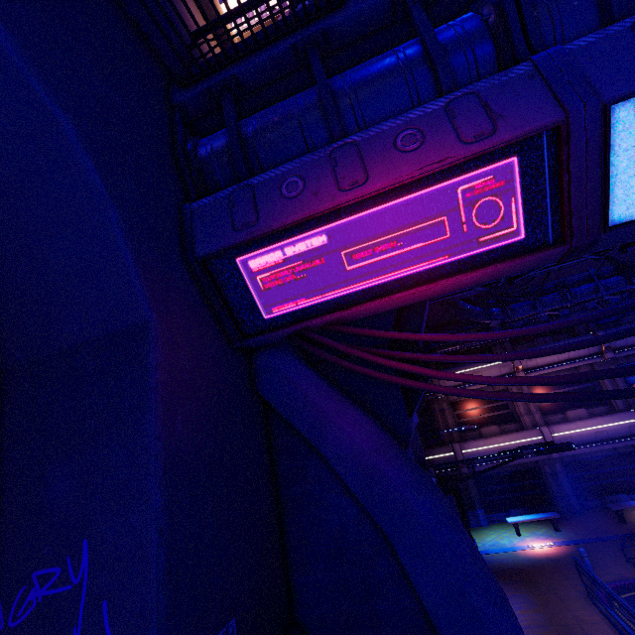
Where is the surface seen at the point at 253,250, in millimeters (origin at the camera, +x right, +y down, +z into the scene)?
(-883, -924, 4383)

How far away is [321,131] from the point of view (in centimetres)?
472

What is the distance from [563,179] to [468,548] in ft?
15.2

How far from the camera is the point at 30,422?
3646mm

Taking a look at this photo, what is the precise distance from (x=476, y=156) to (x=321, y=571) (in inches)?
228

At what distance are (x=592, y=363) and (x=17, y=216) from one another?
26221 mm

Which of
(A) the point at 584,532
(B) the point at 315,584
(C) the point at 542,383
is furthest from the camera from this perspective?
(A) the point at 584,532

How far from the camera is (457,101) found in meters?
3.84

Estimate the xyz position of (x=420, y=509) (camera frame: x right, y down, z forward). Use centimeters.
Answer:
(133, 249, 411)

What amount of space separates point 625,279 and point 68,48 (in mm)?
18585

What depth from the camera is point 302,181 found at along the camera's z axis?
4215 millimetres

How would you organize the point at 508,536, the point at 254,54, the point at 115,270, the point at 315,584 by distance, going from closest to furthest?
the point at 115,270, the point at 315,584, the point at 254,54, the point at 508,536

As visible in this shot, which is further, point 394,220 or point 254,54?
point 254,54

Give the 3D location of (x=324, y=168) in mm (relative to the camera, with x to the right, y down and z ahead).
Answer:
(98, -1957, 4160)

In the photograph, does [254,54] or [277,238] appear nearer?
[277,238]

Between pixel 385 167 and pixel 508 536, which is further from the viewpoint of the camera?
pixel 508 536

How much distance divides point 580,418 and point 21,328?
25402mm

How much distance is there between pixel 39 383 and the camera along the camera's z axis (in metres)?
3.78

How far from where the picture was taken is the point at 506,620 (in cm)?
372

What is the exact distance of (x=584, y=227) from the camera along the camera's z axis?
12.7 ft

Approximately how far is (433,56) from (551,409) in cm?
2257

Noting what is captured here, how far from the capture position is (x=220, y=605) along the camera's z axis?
3.25 m

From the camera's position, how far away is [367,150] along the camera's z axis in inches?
159
